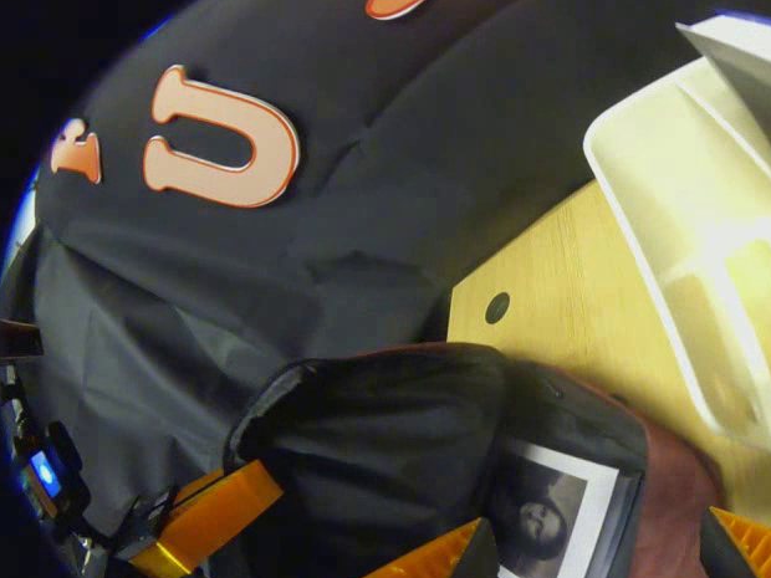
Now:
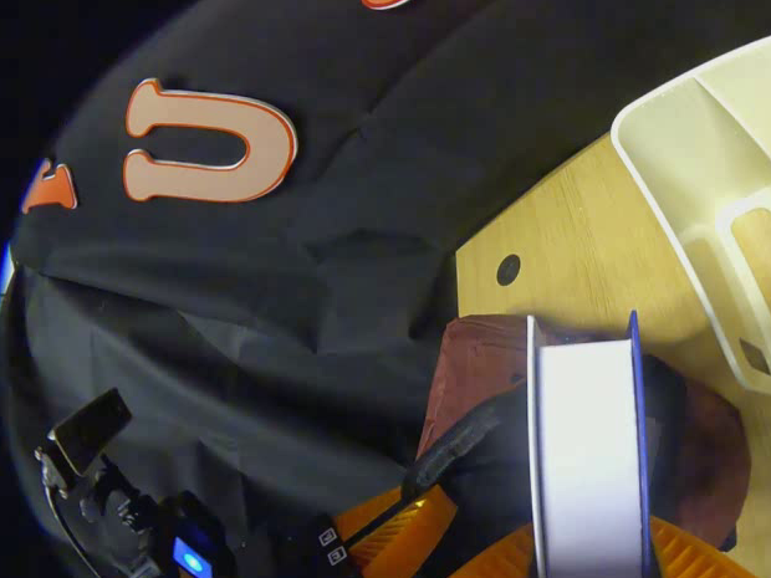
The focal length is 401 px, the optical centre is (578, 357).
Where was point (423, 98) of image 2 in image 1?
[421, 118]
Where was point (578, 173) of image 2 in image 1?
[576, 211]
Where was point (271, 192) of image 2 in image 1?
[274, 201]
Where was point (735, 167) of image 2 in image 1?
[730, 190]
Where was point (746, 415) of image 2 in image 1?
[729, 473]
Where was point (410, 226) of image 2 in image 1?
[406, 255]
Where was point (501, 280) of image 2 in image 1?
[489, 318]
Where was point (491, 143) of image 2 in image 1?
[489, 172]
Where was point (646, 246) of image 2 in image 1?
[634, 284]
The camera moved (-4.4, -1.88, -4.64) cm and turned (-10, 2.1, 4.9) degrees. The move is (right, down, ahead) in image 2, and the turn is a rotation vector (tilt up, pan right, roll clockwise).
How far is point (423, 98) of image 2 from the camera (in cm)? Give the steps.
In image 1: (421, 118)
Lens distortion: too large to triangulate
Depth by eye ≈ 33.6 cm
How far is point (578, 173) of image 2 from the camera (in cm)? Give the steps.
In image 1: (576, 211)
Lens distortion: too large to triangulate
Depth by eye ≈ 54.2 cm
